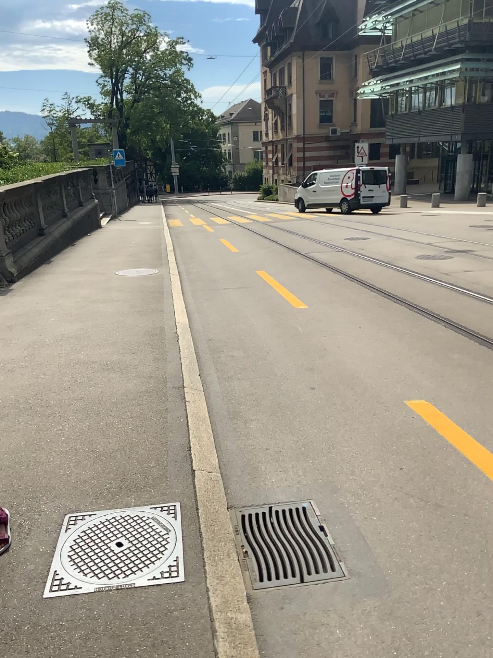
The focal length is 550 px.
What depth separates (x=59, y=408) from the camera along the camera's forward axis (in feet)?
11.7

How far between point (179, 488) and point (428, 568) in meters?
1.15

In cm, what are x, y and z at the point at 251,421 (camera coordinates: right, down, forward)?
(4, 64, 350)

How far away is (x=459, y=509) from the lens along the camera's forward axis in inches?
100

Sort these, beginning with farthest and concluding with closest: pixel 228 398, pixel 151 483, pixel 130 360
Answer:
1. pixel 130 360
2. pixel 228 398
3. pixel 151 483

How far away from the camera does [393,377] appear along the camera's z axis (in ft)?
13.5

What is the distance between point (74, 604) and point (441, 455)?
204 centimetres

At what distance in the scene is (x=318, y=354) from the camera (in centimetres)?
462

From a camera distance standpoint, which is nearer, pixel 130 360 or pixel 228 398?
pixel 228 398

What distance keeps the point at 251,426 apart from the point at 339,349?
1.53 m

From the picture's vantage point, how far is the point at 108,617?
73.5 inches

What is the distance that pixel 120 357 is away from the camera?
15.1 feet

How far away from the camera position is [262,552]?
7.59ft

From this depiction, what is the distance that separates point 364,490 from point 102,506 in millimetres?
1264

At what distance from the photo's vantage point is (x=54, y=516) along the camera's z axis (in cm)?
243

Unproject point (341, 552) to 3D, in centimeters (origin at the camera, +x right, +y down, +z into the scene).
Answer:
(40, 97, 229)

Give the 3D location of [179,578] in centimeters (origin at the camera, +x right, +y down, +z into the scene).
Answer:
(-25, 96, 205)

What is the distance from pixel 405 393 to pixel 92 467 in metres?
2.19

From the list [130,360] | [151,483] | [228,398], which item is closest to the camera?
[151,483]

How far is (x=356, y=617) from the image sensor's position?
6.38 ft

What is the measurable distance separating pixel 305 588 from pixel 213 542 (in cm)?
42
